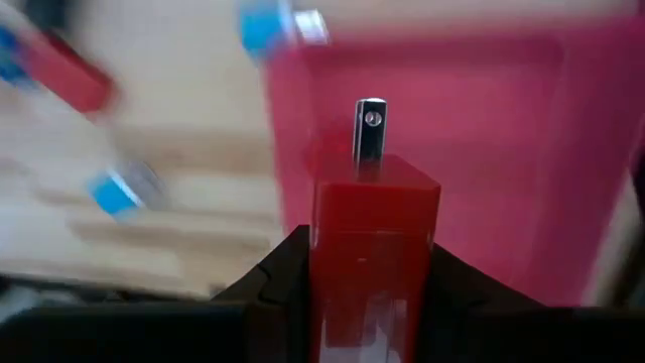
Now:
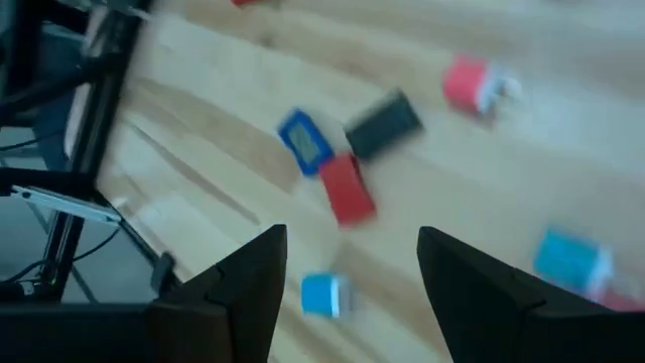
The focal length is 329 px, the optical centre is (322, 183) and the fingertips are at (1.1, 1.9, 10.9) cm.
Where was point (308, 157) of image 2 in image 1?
[1, 62]
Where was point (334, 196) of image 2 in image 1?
[60, 91]
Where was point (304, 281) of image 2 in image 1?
[95, 192]
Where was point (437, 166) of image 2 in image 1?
out of view
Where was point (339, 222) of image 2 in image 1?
[85, 115]
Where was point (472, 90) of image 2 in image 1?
out of view
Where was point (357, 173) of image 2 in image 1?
[63, 51]
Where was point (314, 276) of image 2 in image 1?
[105, 183]
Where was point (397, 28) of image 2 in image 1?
out of view
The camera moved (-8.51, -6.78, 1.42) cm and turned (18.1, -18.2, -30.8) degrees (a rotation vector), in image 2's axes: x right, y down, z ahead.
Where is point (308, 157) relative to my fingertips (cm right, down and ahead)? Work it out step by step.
In image 1: (1, 62)
Lens distortion: small
With the camera's turn undone = (1, 62) rotated by (-18.1, 18.2, 30.8) degrees = (228, 94)
Shift in x = 228 - 308 = -80 px
Pixels from centre = 228 - 322 = -94 px
Depth = (focal length * move right - pixels from centre * move ahead) / shift = (329 * (-8.51) - (-94) * 1.42) / (-80) = (-2799.79 - (-133.48)) / (-80) = -2666.31 / (-80) = 33.3 cm
Right of the camera = (x - centre x) * depth / focal length = (308 - 322) * 33.3 / 329 = -1.4 cm
Down from the camera = (y - centre y) * depth / focal length = (157 - 183) * 33.3 / 329 = -2.6 cm
Offset = (right, down, depth) - fingertips = (-1.4, -2.6, 33.3) - (1.1, 1.9, 10.9) = (-2.5, -4.5, 22.4) cm
If I closed now, would that point be between the fingertips? no
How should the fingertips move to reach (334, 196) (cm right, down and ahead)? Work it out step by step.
In image 1: (60, 91)
Lens distortion: small
With the camera's turn undone = (60, 91) rotated by (-18.1, 18.2, 30.8) degrees = (248, 128)
Shift in x = 248 - 334 = -86 px
Pixels from centre = 248 - 322 = -74 px
Depth = (focal length * move right - pixels from centre * move ahead) / shift = (329 * (-8.51) - (-74) * 1.42) / (-86) = (-2799.79 - (-105.08)) / (-86) = -2694.71 / (-86) = 31.3 cm
Right of the camera = (x - centre x) * depth / focal length = (334 - 322) * 31.3 / 329 = 1.1 cm
Down from the camera = (y - centre y) * depth / focal length = (196 - 183) * 31.3 / 329 = 1.2 cm
Offset = (right, down, depth) - fingertips = (1.1, 1.2, 31.3) - (1.1, 1.9, 10.9) = (0.0, -0.7, 20.4) cm
If I closed now, would that point be between the fingertips? no
